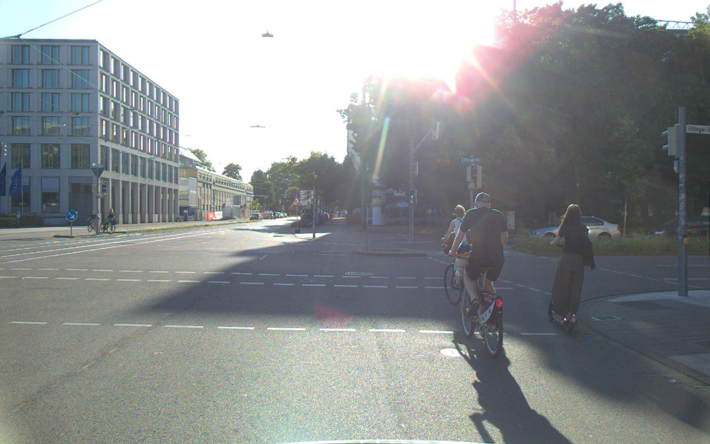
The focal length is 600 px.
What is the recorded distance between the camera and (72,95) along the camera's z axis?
77.7 m

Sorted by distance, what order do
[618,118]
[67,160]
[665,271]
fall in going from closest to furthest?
[665,271], [618,118], [67,160]

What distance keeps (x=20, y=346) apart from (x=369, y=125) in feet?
130

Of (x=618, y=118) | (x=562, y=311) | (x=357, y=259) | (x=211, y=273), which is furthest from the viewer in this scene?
(x=618, y=118)

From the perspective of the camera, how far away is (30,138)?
254 feet

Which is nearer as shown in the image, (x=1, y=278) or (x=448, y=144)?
(x=1, y=278)

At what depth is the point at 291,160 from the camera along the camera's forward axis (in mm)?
76154

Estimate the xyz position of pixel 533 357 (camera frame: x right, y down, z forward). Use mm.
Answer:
(1954, 1501, 6754)

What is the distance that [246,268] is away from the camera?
16.2 metres

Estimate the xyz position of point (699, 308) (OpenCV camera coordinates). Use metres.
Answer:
(5.46, 1.38, 9.63)

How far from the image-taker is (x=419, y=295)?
464 inches

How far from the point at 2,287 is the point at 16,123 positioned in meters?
77.5

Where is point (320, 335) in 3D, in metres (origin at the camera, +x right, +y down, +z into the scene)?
(-0.52, 1.45, 7.78)

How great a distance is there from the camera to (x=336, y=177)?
7373 cm

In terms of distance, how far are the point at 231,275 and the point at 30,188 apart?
74.9 metres

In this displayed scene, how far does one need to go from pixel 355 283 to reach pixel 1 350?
7916 millimetres

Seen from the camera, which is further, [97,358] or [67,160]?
[67,160]

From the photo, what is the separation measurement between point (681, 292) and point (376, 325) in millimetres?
6771

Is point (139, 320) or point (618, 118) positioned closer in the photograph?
point (139, 320)

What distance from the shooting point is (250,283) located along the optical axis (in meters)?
13.1

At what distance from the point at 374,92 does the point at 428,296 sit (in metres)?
38.3

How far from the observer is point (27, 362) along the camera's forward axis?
19.5 ft

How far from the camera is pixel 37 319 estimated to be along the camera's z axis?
27.4 feet
